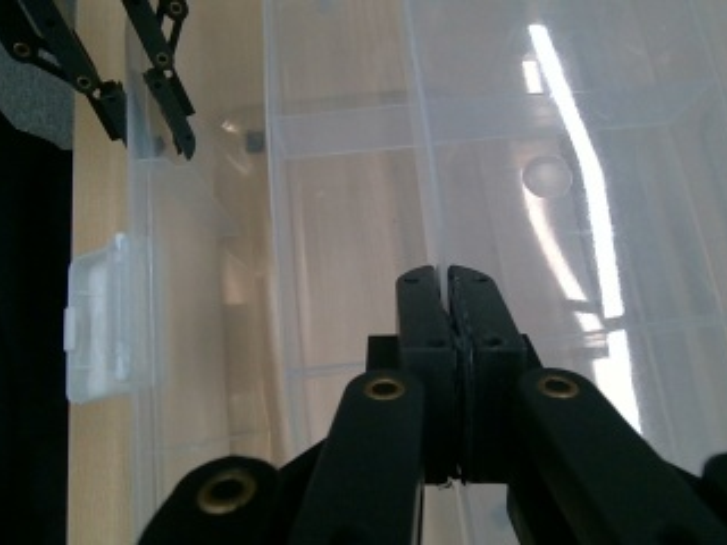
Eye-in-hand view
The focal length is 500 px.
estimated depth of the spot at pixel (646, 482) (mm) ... 51
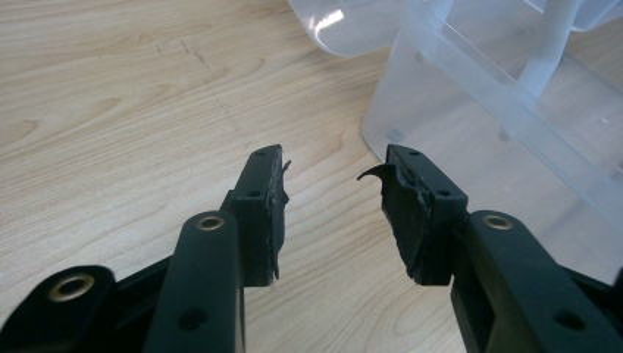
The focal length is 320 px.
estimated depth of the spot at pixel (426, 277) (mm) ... 85
